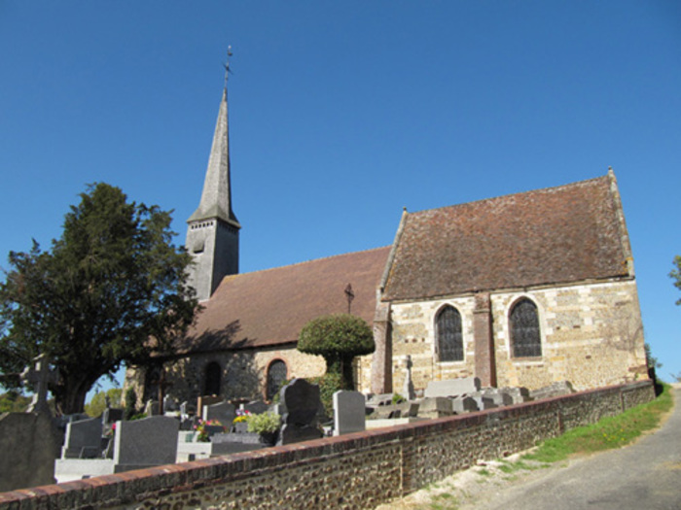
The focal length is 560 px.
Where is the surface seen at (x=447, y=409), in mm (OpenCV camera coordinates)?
(2630, 3819, 13812)

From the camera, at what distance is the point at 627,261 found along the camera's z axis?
746 inches

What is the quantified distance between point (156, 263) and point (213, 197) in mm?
11149

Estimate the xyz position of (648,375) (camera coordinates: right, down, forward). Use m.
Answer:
(10.00, 3.92, 18.17)

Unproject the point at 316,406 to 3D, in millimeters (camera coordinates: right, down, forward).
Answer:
(-420, 2677, 9867)

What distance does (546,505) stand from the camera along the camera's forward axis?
24.8 feet

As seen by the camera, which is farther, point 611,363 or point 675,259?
point 675,259

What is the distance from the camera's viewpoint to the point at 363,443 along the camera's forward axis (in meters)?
7.10

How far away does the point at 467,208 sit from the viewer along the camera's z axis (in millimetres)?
25844

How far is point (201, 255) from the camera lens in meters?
32.8

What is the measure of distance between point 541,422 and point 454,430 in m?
3.66

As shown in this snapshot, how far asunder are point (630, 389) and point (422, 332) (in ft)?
25.2

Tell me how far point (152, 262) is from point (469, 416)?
17709 millimetres

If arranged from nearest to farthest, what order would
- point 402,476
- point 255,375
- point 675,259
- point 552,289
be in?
point 402,476 → point 552,289 → point 255,375 → point 675,259

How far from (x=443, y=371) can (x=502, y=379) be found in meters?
2.16

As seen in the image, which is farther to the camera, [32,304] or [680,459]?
[32,304]

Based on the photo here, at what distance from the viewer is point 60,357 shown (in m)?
22.0

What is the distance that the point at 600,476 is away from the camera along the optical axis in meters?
8.98

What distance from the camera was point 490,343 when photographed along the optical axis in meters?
20.2

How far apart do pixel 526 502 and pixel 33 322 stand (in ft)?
67.0

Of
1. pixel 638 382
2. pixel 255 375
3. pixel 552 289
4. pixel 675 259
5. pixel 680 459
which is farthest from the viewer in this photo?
pixel 675 259

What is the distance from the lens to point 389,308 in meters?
22.3
